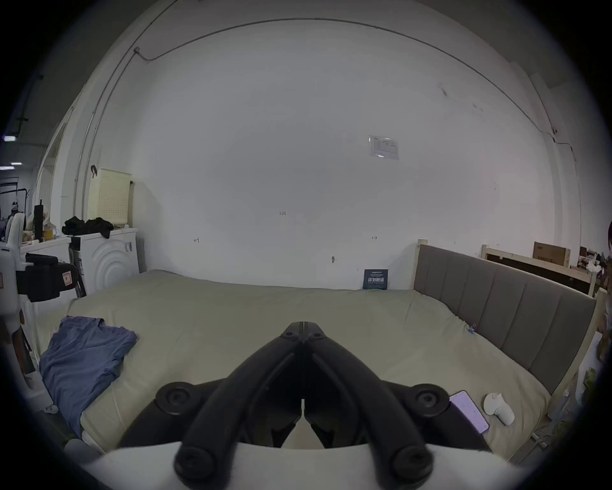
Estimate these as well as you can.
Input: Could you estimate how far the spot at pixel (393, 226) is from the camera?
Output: Approximately 1132 mm.
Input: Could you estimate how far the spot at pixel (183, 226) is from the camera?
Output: Approximately 1151 mm.
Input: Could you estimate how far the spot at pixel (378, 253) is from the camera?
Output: Approximately 1156 mm.
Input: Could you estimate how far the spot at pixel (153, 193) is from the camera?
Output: Approximately 1121 mm.
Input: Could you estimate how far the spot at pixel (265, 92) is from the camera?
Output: Approximately 1014 mm.
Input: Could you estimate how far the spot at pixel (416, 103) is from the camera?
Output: Approximately 992 mm.
